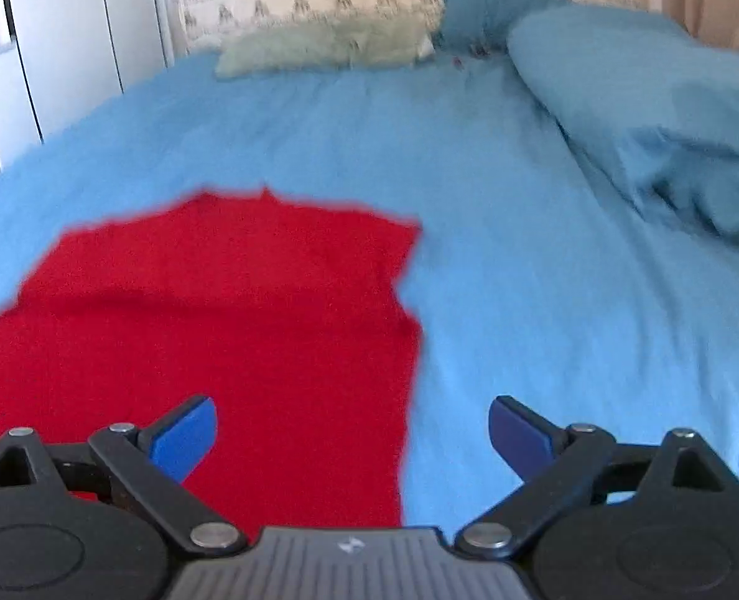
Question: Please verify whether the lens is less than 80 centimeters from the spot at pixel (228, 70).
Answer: No.

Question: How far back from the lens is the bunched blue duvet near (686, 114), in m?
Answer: 0.414 meters.

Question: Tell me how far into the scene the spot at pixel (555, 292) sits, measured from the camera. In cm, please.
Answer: I'd say 39.0 centimeters.

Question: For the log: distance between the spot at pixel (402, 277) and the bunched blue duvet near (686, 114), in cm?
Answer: Roughly 39.7 centimeters in a straight line.

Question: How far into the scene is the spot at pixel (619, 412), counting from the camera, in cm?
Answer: About 29.3 centimeters.

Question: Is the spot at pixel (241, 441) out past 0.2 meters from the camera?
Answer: Yes.

